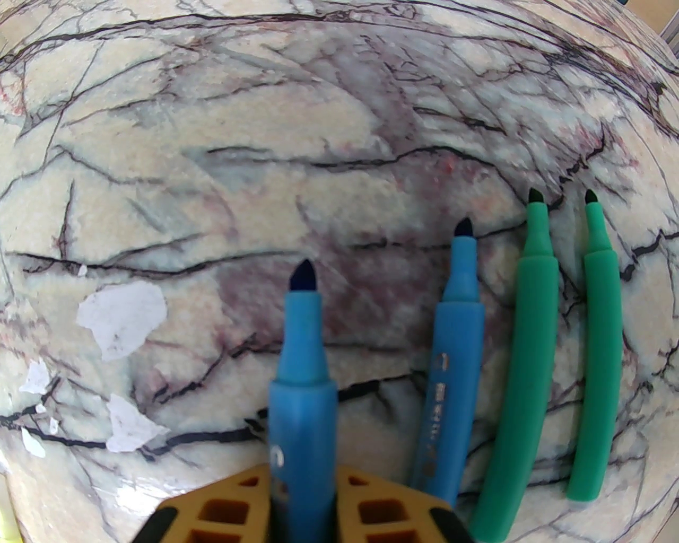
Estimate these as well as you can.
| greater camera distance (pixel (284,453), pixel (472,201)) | Pixel (472,201). |
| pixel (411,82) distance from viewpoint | 118 mm. |
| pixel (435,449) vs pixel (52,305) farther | Pixel (52,305). |
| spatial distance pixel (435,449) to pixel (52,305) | 136 mm. |
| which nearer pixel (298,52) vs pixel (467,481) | Pixel (467,481). |
